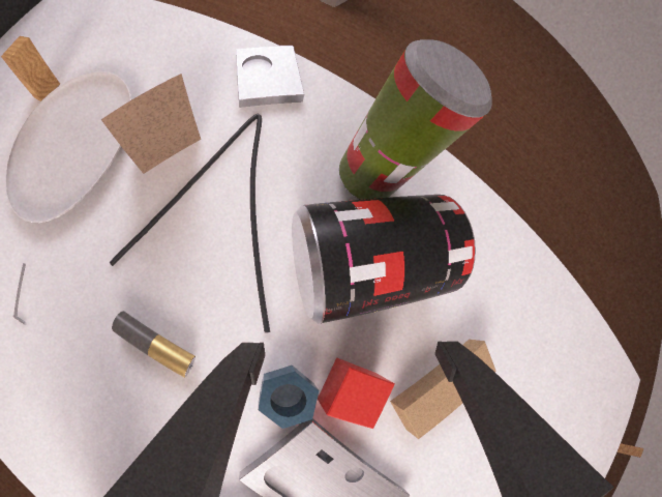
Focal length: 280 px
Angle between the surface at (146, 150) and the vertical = 0°
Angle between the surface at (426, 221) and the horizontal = 18°
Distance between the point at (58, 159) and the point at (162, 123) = 14.2 cm
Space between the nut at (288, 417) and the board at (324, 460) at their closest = 0.6 cm
